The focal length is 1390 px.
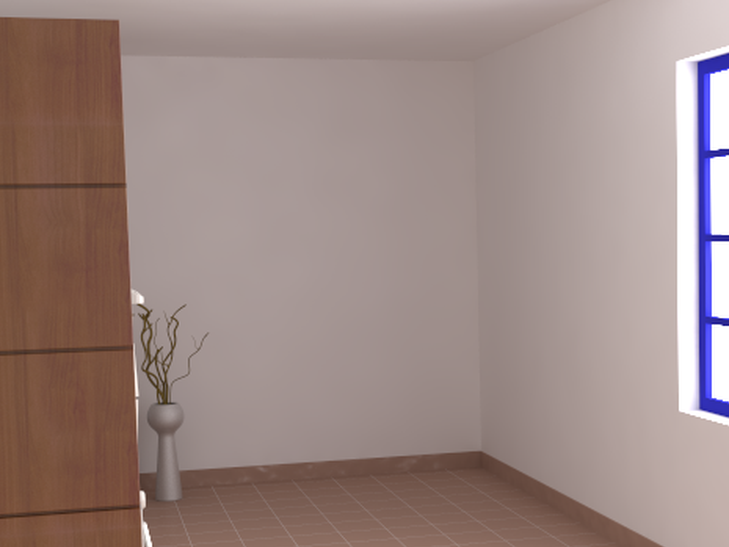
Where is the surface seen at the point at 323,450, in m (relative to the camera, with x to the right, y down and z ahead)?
(-0.25, 1.07, 8.42)

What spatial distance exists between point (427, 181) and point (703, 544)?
142 inches

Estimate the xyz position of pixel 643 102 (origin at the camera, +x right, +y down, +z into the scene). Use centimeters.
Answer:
(120, -74, 596)

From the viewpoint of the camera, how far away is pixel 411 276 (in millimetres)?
8503

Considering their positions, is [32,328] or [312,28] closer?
[32,328]

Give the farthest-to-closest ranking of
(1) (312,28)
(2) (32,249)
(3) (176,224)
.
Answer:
(3) (176,224) > (1) (312,28) > (2) (32,249)

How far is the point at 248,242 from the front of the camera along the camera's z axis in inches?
327

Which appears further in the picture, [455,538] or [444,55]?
[444,55]

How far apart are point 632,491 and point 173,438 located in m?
2.84

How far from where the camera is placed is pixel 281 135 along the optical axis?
8322mm

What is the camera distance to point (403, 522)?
276 inches

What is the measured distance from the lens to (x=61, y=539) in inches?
138

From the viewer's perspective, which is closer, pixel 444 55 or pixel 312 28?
pixel 312 28

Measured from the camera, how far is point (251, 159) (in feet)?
27.2

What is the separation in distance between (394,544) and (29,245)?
347 cm

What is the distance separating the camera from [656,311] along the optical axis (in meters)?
5.87

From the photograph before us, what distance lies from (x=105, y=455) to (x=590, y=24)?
387 centimetres

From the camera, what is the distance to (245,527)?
7.05 metres

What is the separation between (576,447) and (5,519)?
3.95 metres

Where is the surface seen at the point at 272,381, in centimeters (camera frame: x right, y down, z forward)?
(-55, 65, 835)

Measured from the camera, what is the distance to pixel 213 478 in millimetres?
8278

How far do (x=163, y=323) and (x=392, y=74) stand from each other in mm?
2009

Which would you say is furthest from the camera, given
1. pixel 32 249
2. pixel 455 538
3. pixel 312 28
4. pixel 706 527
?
pixel 312 28
